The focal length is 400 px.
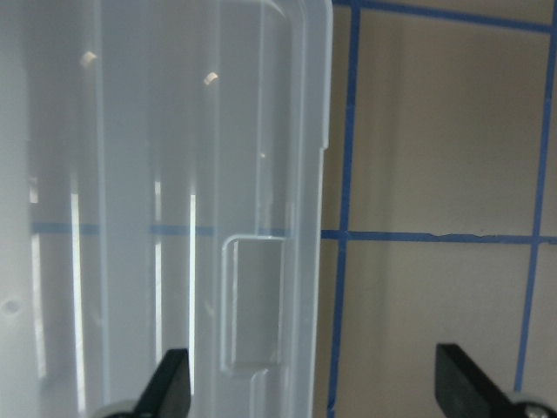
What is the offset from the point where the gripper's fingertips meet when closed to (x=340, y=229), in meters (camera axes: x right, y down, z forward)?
(0.053, -0.036, 0.276)

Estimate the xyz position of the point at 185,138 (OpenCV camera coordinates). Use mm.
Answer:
(-93, -70, 398)

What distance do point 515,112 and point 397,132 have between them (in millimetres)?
143

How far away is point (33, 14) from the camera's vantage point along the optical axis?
0.361 meters

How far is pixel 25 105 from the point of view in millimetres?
369

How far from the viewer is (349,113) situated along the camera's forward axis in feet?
1.387

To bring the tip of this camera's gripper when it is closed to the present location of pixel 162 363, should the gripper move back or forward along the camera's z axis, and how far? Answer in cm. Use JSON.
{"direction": "back", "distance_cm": 2.7}

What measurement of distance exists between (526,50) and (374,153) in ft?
0.687

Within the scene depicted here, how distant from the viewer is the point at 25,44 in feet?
1.192

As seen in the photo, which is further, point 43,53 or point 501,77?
point 501,77

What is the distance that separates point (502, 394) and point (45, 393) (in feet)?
1.436

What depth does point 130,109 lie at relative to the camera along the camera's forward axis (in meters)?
0.386

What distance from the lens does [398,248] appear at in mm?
450

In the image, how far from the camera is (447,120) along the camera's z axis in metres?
0.441

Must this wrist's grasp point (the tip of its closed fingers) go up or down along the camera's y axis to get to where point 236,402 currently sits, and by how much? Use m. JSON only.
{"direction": "down", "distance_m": 0.153}

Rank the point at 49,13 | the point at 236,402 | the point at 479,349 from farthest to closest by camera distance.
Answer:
the point at 479,349
the point at 236,402
the point at 49,13

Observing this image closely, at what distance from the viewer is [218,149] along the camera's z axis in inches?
15.95

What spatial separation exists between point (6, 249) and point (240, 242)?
0.222 metres

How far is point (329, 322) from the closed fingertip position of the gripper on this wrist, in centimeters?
29.8

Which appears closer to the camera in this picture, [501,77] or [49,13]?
[49,13]

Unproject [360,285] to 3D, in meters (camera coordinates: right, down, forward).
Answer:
(0.089, 0.084, 0.447)

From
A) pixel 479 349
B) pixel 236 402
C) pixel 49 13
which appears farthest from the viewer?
pixel 479 349

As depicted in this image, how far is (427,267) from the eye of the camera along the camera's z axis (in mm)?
458

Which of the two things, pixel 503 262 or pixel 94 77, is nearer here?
pixel 94 77

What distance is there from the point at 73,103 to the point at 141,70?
70 millimetres

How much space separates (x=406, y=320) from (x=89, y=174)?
372 millimetres

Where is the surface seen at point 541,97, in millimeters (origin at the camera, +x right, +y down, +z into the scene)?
(296, -126, 456)
